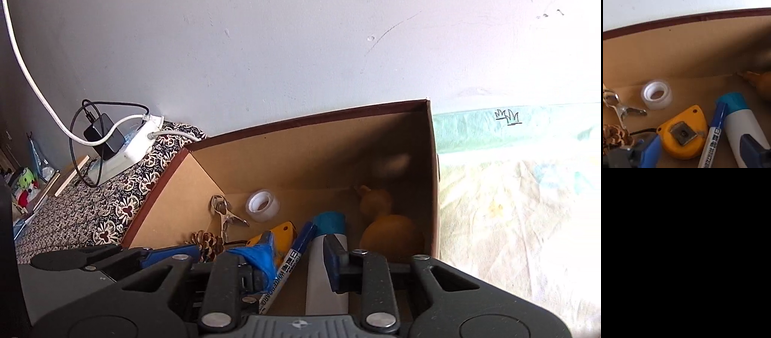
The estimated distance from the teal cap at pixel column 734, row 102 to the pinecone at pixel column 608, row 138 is 0.16 metres.
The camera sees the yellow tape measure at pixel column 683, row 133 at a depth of 0.26 metres.
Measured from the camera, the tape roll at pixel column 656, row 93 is 0.33 metres away.
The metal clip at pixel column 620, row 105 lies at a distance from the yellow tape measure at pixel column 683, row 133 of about 0.11 metres.
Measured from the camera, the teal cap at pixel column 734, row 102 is 0.28 metres away.
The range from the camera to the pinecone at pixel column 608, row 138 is 0.26 metres.
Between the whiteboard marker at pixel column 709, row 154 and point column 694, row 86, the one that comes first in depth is the whiteboard marker at pixel column 709, row 154.
